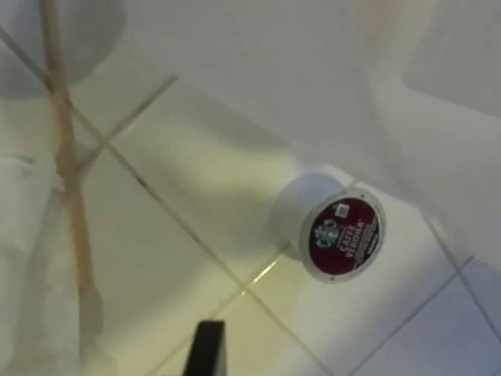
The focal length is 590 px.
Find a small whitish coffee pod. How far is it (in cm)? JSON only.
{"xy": [328, 216], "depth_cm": 28.5}
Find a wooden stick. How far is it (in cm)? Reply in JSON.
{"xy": [79, 224], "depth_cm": 27.9}
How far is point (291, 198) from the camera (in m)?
0.321
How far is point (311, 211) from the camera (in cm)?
28.3
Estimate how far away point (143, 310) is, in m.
0.313
